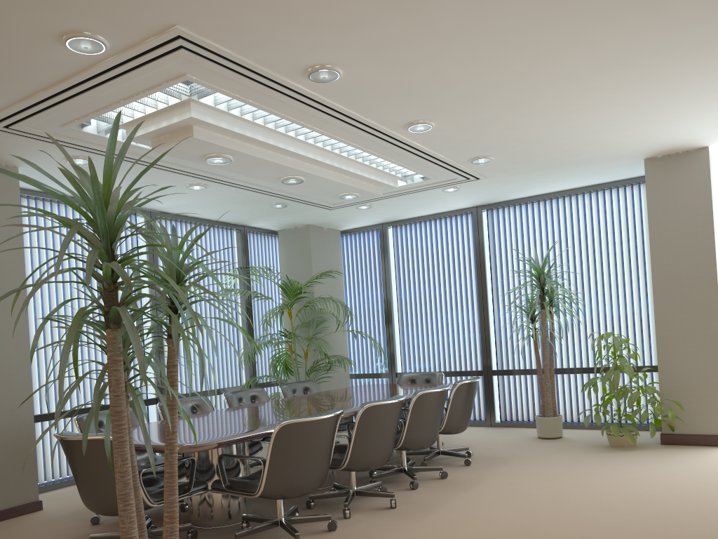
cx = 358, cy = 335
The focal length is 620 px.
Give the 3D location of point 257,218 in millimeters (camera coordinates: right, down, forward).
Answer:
(-1374, -1581, 8383)

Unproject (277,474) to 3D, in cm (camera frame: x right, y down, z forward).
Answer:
(-52, 88, 393)

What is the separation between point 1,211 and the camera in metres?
5.33

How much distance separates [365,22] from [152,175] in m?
3.36

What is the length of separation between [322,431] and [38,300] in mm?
3945

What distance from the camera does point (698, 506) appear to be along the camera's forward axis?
14.3 feet

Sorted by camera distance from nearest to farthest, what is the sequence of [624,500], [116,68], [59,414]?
1. [59,414]
2. [116,68]
3. [624,500]

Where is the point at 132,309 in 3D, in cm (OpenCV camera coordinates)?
(-75, -9, 205)

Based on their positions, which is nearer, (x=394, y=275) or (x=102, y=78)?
(x=102, y=78)

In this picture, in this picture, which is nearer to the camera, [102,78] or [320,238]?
[102,78]

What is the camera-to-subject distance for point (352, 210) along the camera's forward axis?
8.23 meters

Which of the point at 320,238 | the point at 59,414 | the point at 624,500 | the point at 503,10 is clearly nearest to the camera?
the point at 59,414

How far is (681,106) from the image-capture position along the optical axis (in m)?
5.02

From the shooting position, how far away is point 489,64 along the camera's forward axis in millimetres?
3996

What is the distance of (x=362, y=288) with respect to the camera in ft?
32.0

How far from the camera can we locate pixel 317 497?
194 inches

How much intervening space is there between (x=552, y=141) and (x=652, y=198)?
1581 millimetres

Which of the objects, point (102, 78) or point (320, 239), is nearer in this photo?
point (102, 78)

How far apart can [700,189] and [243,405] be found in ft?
16.8

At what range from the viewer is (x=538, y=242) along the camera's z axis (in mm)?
8160

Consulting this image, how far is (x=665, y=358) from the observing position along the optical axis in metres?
6.53

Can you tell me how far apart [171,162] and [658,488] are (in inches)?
196

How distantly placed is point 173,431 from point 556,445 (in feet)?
18.6
